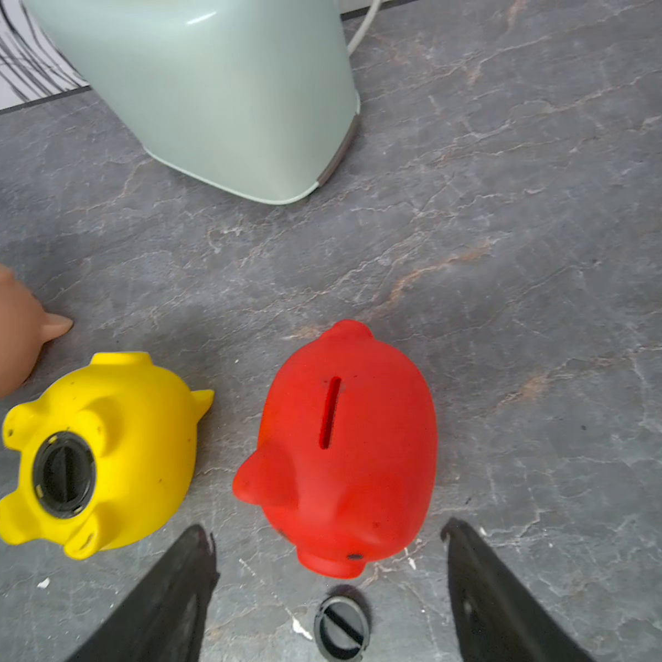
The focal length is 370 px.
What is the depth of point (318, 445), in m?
0.171
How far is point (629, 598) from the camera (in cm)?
20.5
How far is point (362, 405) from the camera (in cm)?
17.7
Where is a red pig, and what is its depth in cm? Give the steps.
Pixel: (338, 474)
Endpoints: (272, 525), (423, 378)
Apparent span = √((423 - 272)² + (525 - 378)²) = 211 px
True span ≈ 10.3 cm
Distance = focal length · true span / apparent span = 370 · 10.3 / 211 = 18.1 cm
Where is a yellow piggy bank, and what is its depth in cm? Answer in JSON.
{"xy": [103, 437], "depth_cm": 20.3}
